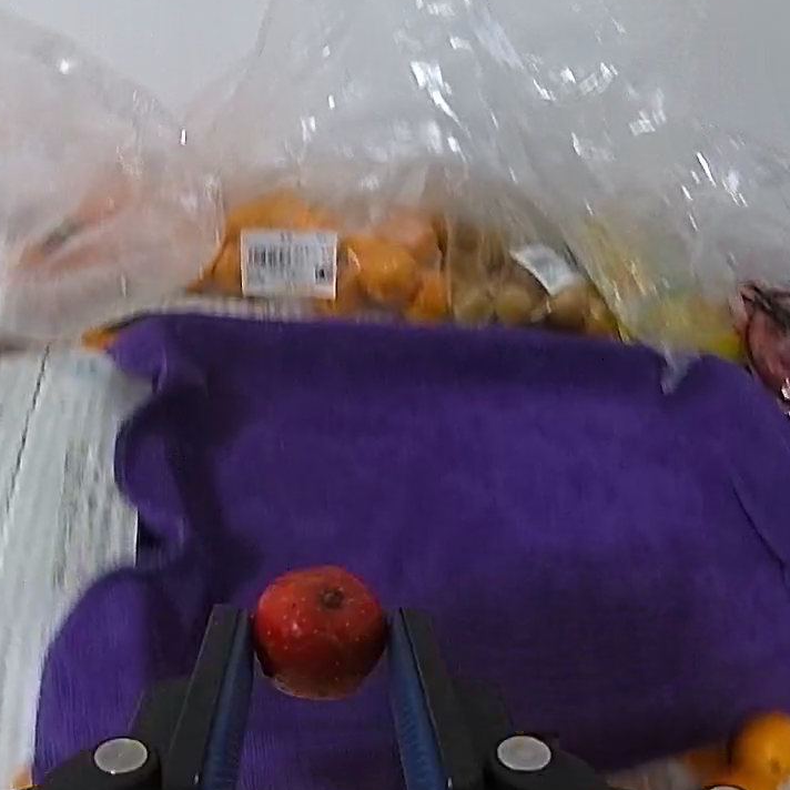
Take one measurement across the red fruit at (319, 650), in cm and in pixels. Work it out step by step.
Actual span ≈ 2.5 cm
Opposite edges: (319, 567), (319, 698)
Apparent span = 698 - 567 = 131 px
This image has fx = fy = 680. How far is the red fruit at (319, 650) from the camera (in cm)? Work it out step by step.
Distance = focal length * actual span / apparent span = 680 * 2.5 / 131 = 13.0 cm
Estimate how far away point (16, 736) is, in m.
0.206
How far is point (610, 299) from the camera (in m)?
0.360
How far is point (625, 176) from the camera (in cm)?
22.1
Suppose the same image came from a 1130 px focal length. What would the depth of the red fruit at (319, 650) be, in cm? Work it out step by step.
Distance = focal length * actual span / apparent span = 1130 * 2.5 / 131 = 21.6 cm
